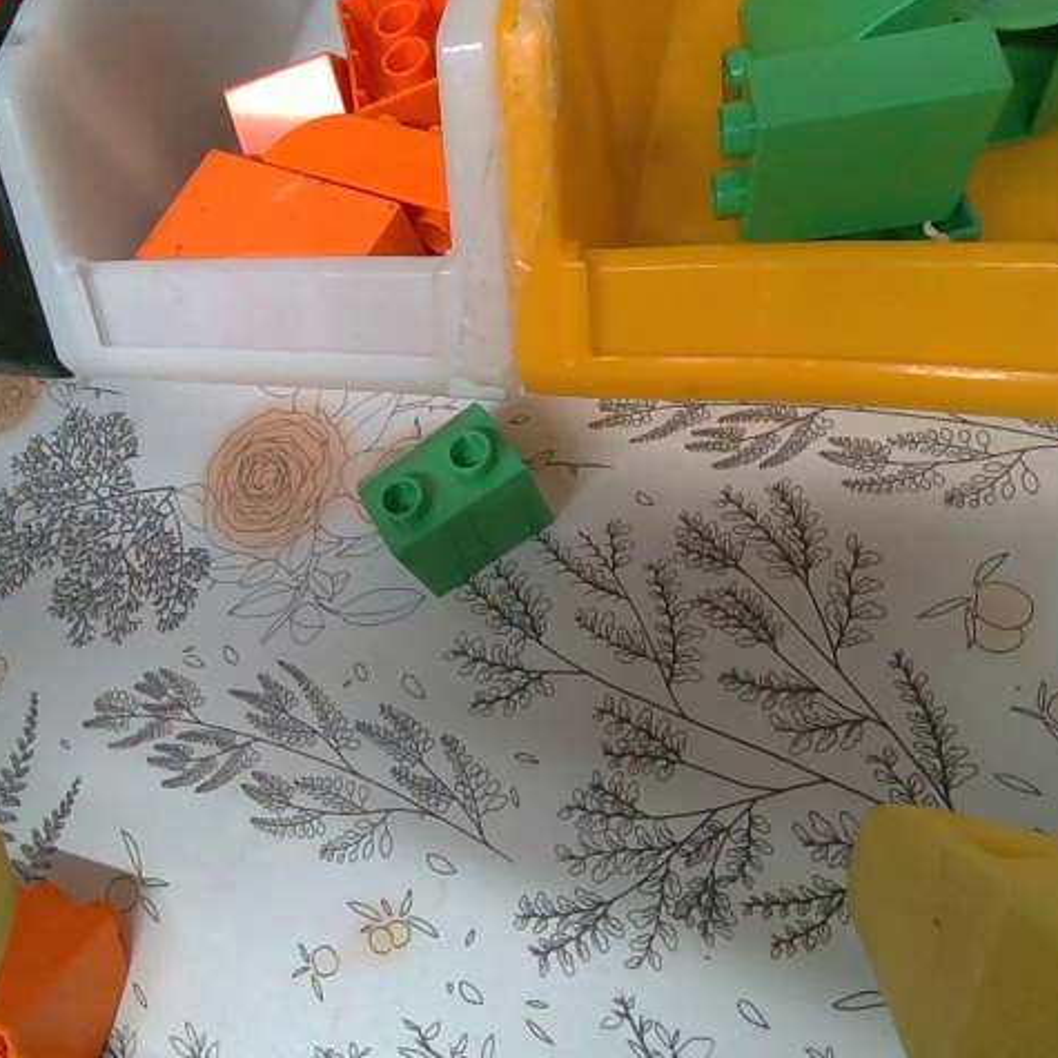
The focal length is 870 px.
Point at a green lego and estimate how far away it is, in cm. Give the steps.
Position in the image: (455, 502)
Opposite edges: (388, 547), (520, 459)
Apparent size = sqrt((520 - 388)**2 + (547 - 459)**2) = 159 px
True size ~ 3.1 cm
Depth = focal length * true size / apparent size = 870 * 3.1 / 159 = 17.0 cm
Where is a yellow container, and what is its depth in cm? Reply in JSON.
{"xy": [644, 301], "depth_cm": 15.9}
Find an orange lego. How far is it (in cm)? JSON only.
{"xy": [54, 996], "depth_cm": 16.9}
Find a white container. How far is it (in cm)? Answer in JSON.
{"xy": [99, 99], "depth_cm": 21.0}
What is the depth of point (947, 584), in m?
0.162
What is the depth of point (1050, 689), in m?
0.151
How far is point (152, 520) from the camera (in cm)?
23.2
